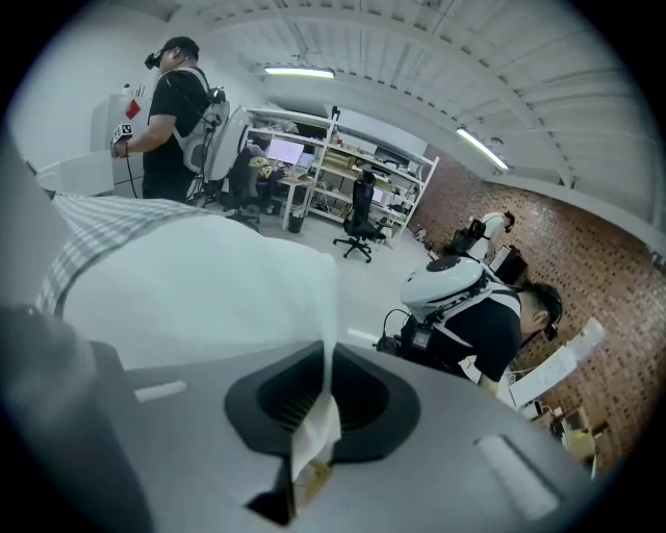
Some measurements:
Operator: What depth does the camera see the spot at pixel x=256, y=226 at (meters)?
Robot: 2.112 m.
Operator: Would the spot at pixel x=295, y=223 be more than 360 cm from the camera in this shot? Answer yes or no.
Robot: No.
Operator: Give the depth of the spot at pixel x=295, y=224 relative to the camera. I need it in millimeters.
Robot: 2310 mm.
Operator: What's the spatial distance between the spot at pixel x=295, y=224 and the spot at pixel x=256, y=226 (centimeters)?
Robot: 56.3 cm.
